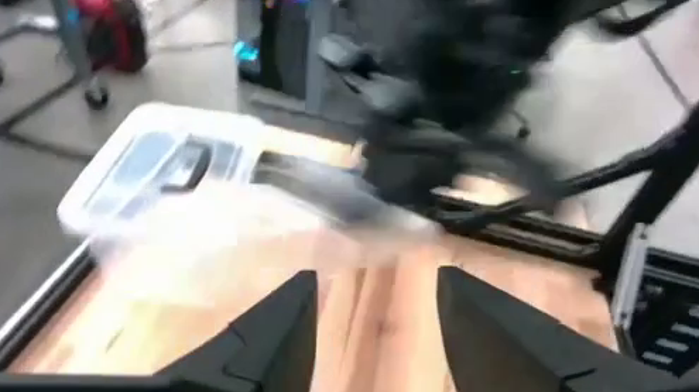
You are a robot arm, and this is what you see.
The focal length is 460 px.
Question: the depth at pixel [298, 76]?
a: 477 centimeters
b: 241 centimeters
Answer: b

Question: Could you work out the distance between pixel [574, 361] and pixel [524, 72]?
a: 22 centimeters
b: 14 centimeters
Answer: a

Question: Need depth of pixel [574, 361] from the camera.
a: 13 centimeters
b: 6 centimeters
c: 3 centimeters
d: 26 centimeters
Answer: b

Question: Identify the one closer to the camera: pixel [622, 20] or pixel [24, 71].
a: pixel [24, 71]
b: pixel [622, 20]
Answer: b

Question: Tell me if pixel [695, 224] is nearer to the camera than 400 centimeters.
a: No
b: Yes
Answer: b

